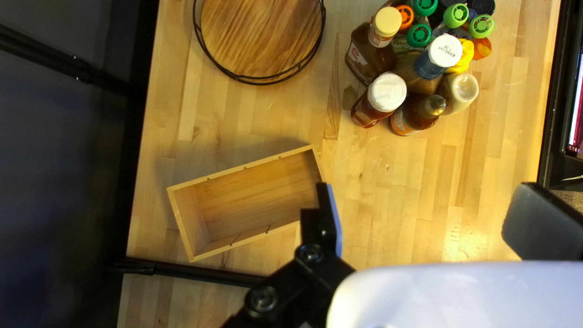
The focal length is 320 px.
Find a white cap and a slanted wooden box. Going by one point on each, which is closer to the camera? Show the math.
White cap: at (387, 88), depth: about 46.5 cm
Slanted wooden box: at (235, 205), depth: about 61.4 cm
Compare the depths: 46.5 < 61.4
Closer to the camera: white cap
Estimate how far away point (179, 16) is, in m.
0.626
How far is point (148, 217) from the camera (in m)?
0.629
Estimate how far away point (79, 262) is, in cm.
70.6
